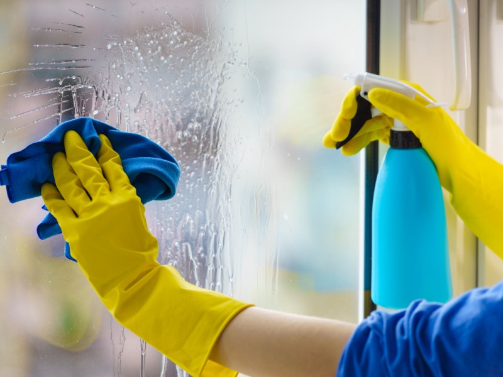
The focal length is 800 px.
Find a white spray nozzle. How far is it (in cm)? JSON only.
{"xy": [388, 85], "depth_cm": 83.2}
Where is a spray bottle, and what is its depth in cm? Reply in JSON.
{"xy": [404, 210], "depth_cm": 83.6}
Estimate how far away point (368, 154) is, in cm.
97.3
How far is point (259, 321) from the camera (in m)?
0.618
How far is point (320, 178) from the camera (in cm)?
94.9
